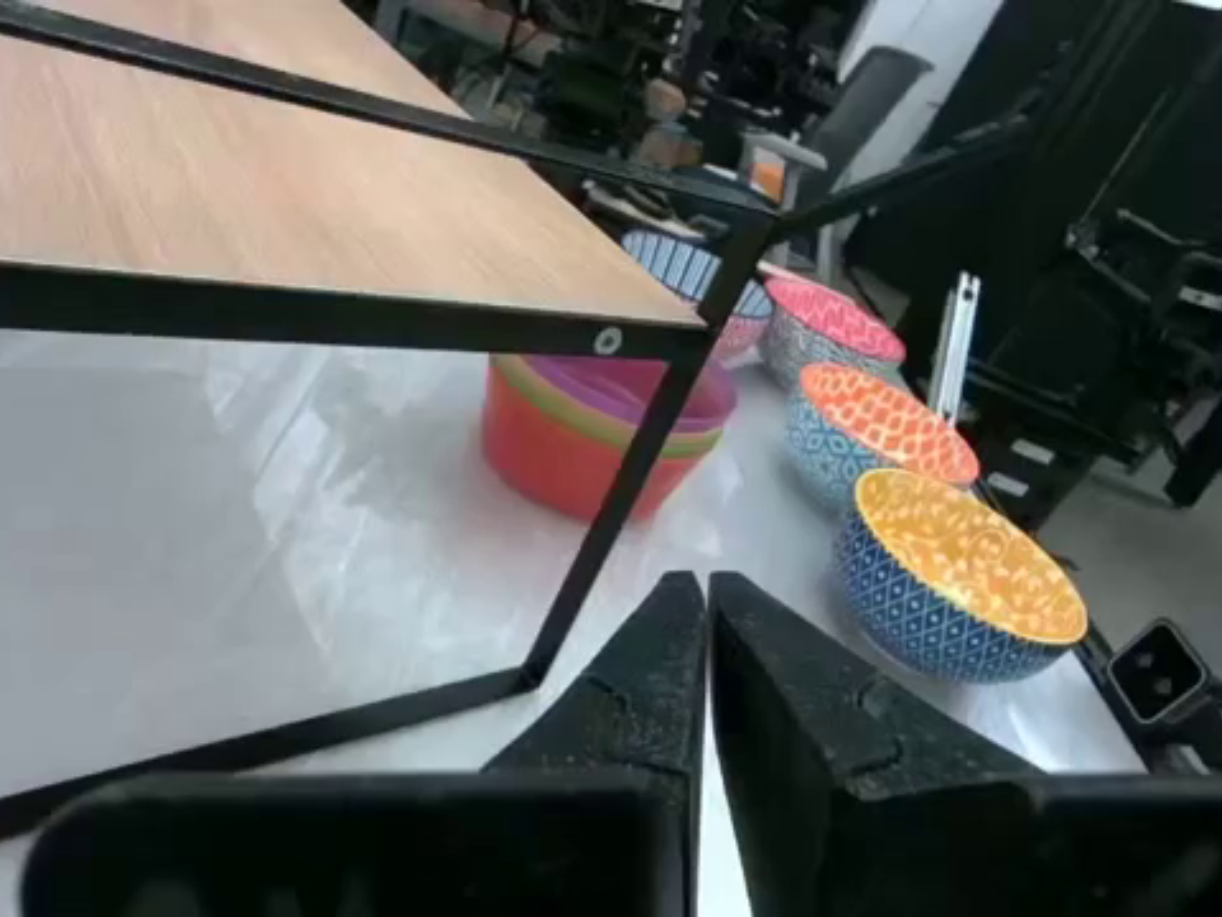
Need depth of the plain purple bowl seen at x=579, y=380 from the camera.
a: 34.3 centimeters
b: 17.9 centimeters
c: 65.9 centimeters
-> a
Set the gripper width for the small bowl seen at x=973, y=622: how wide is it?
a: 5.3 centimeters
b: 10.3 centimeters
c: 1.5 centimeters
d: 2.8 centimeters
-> b
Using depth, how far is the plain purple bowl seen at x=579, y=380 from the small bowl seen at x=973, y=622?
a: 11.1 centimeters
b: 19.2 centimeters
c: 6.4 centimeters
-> b
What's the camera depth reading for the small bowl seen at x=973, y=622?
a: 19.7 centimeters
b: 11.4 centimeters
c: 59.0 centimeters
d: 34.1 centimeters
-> d
